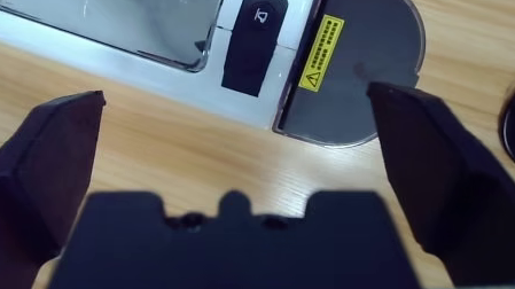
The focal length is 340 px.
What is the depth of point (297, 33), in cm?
15.4
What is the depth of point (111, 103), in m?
0.42
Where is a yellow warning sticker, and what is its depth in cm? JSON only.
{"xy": [332, 25], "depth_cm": 20.2}
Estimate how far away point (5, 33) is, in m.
0.19
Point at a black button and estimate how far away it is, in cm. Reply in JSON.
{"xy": [255, 32], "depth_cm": 15.5}
